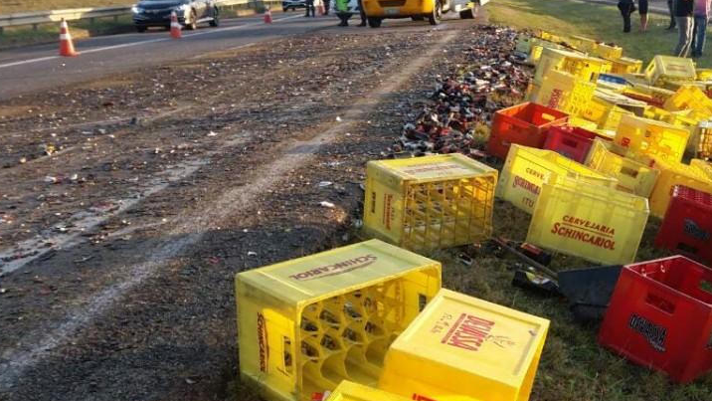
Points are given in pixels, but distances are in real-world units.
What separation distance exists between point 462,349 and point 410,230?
2.10 metres

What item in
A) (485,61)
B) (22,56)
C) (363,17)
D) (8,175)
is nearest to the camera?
(8,175)

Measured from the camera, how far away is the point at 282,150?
7075 mm

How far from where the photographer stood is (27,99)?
999 centimetres

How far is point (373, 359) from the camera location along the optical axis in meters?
3.41

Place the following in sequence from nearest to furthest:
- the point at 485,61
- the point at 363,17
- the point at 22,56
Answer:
the point at 485,61 < the point at 22,56 < the point at 363,17

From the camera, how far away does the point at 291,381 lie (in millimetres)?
2974

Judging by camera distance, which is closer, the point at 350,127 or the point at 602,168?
the point at 602,168

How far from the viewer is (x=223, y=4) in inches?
1251

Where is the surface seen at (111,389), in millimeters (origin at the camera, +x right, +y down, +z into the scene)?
(-1026, 802, 3115)

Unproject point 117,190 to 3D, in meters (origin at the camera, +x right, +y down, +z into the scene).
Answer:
(-1.86, -0.07, 5.90)

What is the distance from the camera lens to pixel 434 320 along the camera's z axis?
9.20 ft

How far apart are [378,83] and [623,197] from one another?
6.42 meters

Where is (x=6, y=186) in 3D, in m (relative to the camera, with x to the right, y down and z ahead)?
(-2.76, -0.10, 6.06)

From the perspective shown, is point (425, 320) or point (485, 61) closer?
point (425, 320)

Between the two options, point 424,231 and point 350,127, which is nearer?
point 424,231

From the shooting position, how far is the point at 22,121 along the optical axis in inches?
337

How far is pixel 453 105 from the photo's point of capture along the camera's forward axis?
29.2 ft

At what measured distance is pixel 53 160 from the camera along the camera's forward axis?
6833mm

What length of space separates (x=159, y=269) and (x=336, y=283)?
163cm

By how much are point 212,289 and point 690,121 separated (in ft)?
17.9

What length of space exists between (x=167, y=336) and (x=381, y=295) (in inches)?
41.5

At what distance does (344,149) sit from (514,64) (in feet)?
20.5
